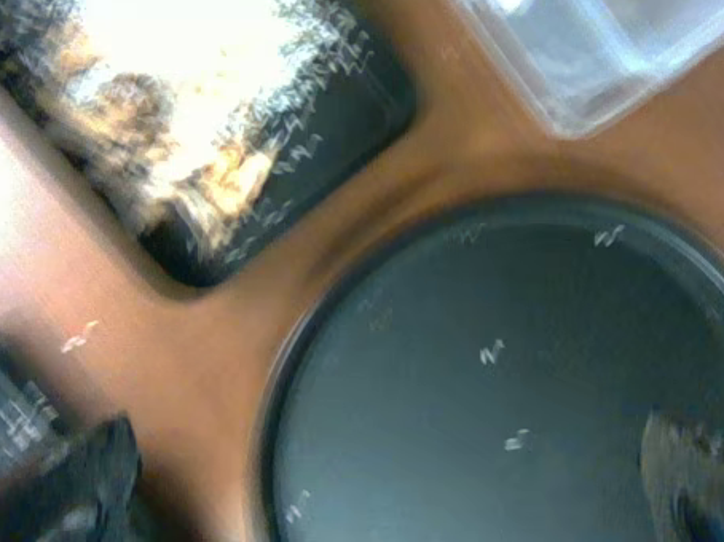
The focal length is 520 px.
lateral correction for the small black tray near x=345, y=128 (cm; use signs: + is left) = +3.2
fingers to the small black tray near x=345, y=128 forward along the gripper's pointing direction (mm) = 255
